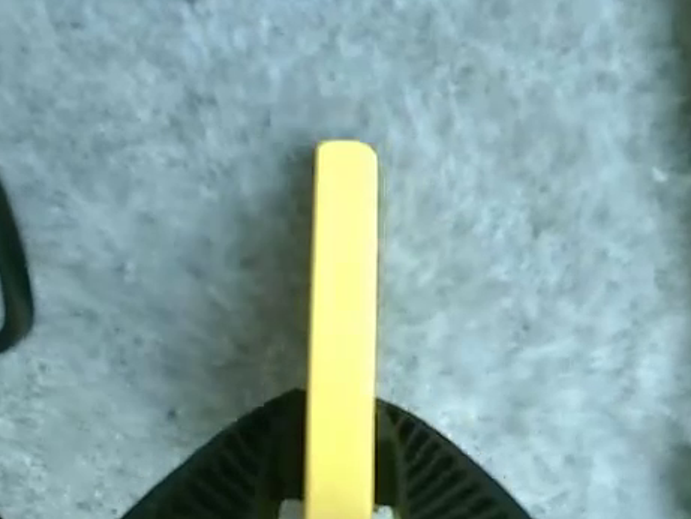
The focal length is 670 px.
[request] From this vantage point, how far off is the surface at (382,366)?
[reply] 4.9 in
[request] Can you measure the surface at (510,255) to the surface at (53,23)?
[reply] 3.0 in
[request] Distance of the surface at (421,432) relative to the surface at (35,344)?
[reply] 3.0 in
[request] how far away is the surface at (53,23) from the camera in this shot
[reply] 4.0 in
